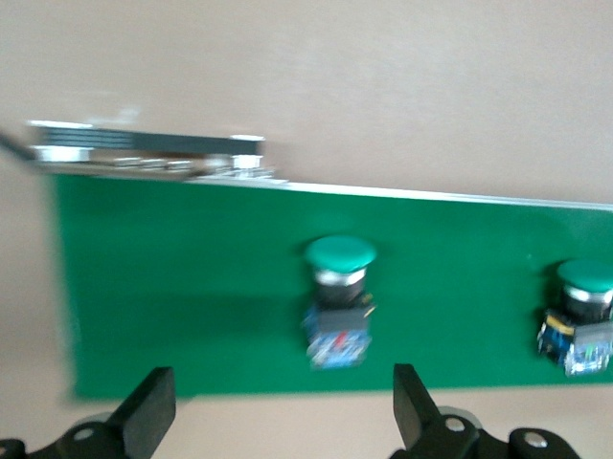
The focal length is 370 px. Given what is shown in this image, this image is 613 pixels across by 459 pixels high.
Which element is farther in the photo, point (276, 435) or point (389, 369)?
point (276, 435)

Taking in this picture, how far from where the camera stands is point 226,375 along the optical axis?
250 mm

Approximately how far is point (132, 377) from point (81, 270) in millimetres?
78

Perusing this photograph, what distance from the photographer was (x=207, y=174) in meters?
0.22

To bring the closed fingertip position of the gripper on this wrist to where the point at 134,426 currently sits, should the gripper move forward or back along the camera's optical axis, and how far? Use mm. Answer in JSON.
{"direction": "back", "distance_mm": 48}

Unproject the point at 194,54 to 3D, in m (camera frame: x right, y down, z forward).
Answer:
(-0.080, -0.125, 0.258)

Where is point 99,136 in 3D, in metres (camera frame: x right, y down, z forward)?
(-0.118, -0.055, 0.207)

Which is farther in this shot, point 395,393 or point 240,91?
point 240,91

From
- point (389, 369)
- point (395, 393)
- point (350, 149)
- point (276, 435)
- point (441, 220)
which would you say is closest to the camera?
point (395, 393)

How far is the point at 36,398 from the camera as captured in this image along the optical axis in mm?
312

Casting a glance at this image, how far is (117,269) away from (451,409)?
1.141 feet

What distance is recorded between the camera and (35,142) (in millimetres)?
258

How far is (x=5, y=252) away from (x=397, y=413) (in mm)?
299

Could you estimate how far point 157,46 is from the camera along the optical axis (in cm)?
25.3

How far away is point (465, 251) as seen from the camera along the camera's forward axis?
0.25 m

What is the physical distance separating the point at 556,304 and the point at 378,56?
22.8cm

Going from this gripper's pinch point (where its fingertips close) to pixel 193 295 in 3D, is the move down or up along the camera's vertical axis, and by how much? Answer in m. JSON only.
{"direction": "up", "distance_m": 0.024}

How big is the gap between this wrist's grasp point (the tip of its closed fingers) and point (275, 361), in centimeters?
9.3

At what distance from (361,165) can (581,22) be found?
0.21 m

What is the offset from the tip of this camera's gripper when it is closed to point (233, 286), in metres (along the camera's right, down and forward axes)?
(-0.038, -0.029, 0.071)

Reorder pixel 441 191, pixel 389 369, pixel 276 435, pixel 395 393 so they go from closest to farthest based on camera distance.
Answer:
1. pixel 395 393
2. pixel 389 369
3. pixel 441 191
4. pixel 276 435

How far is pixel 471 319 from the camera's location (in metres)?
0.27

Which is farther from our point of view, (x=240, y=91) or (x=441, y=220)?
(x=240, y=91)

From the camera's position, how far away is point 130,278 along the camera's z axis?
0.23 metres

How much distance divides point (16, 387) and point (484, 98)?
45.2cm

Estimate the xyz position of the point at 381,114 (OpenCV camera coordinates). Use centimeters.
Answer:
(5.6, -9.3, 28.9)

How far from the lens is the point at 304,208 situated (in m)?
0.23
